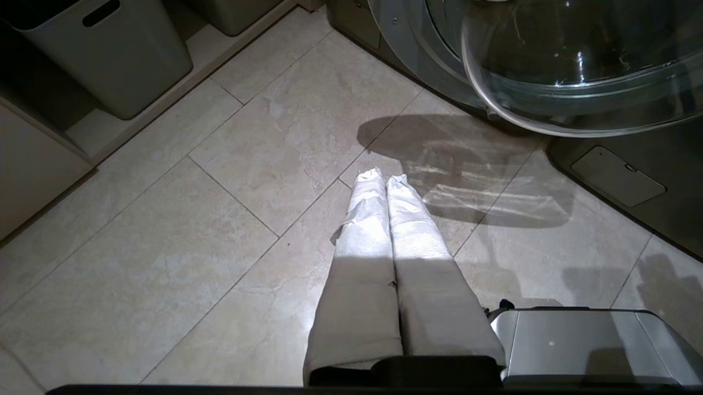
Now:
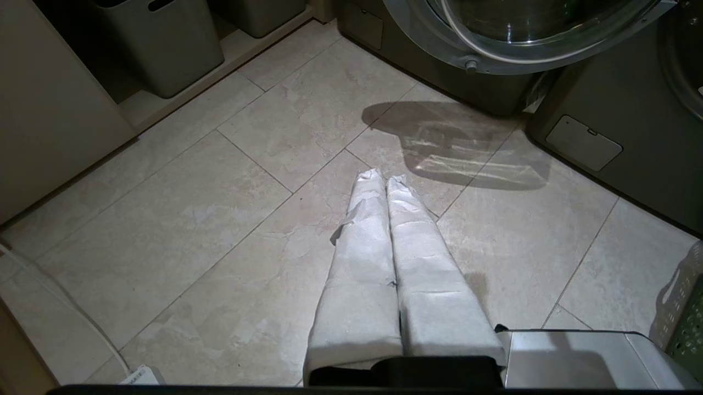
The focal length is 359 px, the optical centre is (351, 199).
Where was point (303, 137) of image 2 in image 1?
[289, 164]
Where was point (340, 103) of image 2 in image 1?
[332, 119]
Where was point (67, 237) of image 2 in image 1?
[21, 297]
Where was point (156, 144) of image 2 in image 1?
[118, 176]
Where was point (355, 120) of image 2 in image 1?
[349, 141]
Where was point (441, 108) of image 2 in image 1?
[450, 124]
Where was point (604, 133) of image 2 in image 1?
[645, 171]
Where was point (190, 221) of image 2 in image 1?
[163, 274]
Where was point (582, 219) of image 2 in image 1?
[609, 262]
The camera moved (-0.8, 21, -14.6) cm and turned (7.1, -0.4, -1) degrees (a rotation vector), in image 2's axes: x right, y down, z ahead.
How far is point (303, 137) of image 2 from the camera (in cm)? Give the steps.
Match in image 1: (289, 164)
Lens distortion: small
Corrected for the turn = (289, 164) rotated by (-7.1, 0.4, 1) degrees = (292, 208)
Shift in y = 208 - 137 = 71 px
Pixels from centre = 208 - 199 = 9 px
Depth = (focal length * move down - pixels from centre * move ahead) / shift = (359 * 21 - 9 * (-14.6)) / 71 = (7539 - (-131.4)) / 71 = 7670.4 / 71 = 108.0 cm
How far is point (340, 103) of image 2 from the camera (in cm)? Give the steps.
Match in image 1: (332, 119)
Lens distortion: small
Corrected for the turn = (332, 119) rotated by (-7.1, 0.4, 1) degrees = (336, 164)
Shift in y = 164 - 103 = 61 px
Pixels from centre = 164 - 199 = -35 px
Depth = (focal length * move down - pixels from centre * move ahead) / shift = (359 * 21 - (-35) * (-14.6)) / 61 = (7539 - 511) / 61 = 7028 / 61 = 115.2 cm
